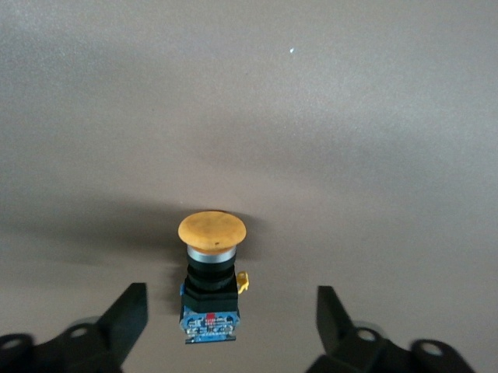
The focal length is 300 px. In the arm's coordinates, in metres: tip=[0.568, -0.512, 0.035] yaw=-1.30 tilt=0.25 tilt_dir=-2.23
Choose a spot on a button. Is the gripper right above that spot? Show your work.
Button: at (212, 284)
Going straight down, the gripper lands at: (230, 287)
Gap right in the picture ≈ -0.010 m
Gap up in the picture ≈ 0.004 m
Picture right, in the arm's axes = (cos(yaw), sin(yaw)) = (cos(-1.30), sin(-1.30)) = (0.267, -0.964)
Picture up, in the arm's axes = (-sin(yaw), cos(yaw)) = (0.964, 0.267)
Move = gap right * picture right + gap up * picture up = -0.010 * (0.267, -0.964) + 0.004 * (0.964, 0.267) = (0.001, 0.011) m
Goal = tip + move = (0.568, -0.512) + (0.001, 0.011) = (0.569, -0.501) m
Distance to move = sqrt(0.001^2 + 0.011^2) = 0.011 m
Lined up (within 0.02 m)? 0.011 < 0.02, so yes
